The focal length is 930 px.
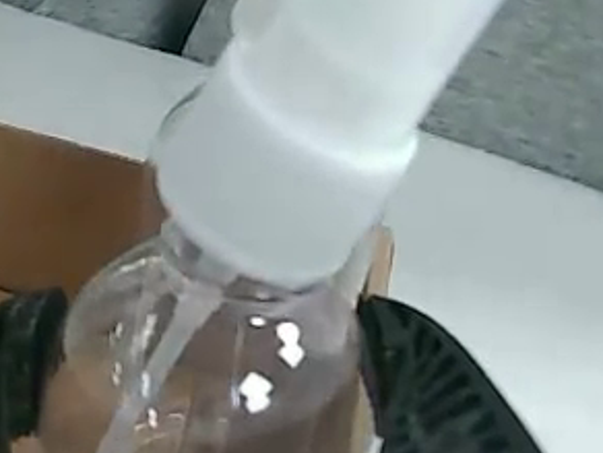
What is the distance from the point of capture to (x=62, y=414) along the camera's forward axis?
111 mm

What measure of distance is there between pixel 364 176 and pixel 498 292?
184mm

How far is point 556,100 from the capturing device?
333 mm

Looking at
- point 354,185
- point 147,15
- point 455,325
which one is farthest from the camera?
point 147,15

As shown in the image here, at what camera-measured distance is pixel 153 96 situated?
0.320 metres

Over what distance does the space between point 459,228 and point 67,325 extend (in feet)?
0.645

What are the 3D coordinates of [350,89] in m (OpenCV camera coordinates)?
(0.005, -0.014, 0.093)

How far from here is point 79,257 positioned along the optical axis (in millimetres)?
240

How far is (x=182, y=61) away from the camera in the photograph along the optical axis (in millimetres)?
344

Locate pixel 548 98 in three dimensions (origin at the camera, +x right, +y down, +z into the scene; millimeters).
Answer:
(86, -45, 334)

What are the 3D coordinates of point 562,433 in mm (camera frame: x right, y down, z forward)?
(63, 50, 238)

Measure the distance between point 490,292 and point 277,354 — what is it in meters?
0.172

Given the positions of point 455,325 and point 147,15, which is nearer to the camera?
point 455,325

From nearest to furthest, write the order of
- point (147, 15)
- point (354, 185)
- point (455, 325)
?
point (354, 185)
point (455, 325)
point (147, 15)

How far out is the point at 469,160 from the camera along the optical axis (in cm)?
32.6

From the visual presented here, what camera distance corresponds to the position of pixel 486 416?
0.101m

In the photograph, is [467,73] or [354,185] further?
[467,73]

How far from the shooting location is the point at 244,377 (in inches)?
4.36

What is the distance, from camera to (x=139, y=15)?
1.271ft

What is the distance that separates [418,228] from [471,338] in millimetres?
45

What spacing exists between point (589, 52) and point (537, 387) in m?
0.128

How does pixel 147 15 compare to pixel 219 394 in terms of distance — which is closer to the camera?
pixel 219 394

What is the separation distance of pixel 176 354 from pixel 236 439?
0.013 metres
